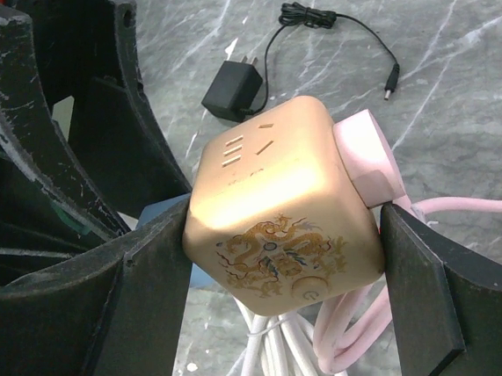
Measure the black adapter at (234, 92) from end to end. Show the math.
True size ≈ 5.8 cm
Edges: (221, 118), (251, 61)
Size in pixels = √((251 − 221)² + (118 − 61)²) = 64 px
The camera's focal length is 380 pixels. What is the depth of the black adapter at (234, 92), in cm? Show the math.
Distance from the camera = focal length × true size ÷ size in pixels = 380 × 5.8 ÷ 64 = 34.4 cm
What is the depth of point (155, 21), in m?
0.467
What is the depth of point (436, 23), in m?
0.326
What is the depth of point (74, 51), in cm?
15.6
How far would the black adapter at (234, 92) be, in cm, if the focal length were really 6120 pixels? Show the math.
Distance from the camera = focal length × true size ÷ size in pixels = 6120 × 5.8 ÷ 64 = 554.6 cm
